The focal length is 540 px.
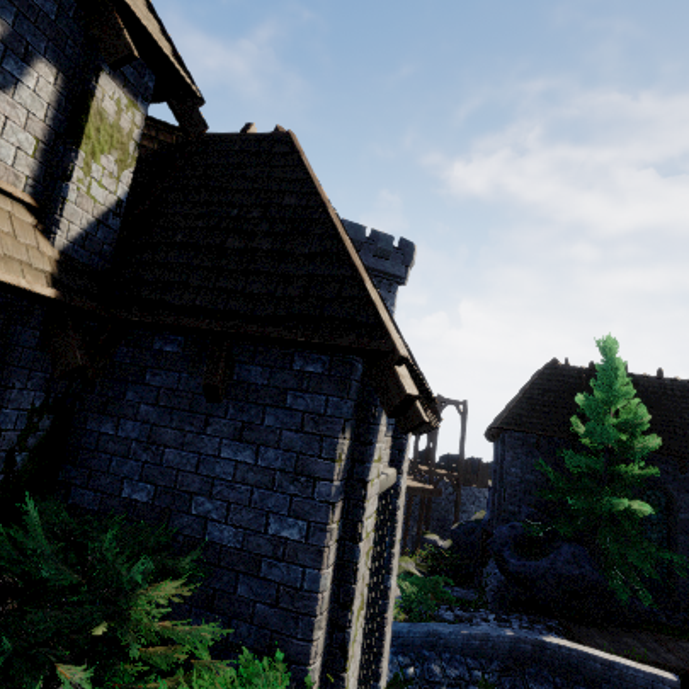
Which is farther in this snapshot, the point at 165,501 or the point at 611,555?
the point at 611,555

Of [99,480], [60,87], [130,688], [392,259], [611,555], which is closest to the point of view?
[130,688]

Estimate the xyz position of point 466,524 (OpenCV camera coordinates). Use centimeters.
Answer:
(620, 927, 3134)

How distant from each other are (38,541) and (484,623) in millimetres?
17201

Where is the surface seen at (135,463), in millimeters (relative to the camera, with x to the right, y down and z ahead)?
(-2161, 1192, 5542)

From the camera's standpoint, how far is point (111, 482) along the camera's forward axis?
5.56 meters

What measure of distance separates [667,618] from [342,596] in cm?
2213

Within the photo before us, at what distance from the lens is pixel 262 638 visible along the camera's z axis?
508cm

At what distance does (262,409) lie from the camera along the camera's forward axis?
5.38 meters

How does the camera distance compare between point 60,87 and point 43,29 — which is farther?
point 60,87

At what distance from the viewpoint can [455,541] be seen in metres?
31.2

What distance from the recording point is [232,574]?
521 cm

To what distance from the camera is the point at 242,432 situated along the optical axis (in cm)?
538

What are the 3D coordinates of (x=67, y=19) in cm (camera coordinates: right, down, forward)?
(-277, -324, 478)

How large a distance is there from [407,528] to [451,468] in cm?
1415

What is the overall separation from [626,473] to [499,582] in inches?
238

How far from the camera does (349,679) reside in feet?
19.0

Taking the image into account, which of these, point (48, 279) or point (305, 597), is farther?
point (305, 597)

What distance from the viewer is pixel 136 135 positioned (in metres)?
5.84

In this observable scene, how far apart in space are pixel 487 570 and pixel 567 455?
21.6ft

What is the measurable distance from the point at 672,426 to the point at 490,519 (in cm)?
931

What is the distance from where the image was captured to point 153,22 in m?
5.97

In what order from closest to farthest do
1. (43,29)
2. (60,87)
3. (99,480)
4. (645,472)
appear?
(43,29) → (60,87) → (99,480) → (645,472)
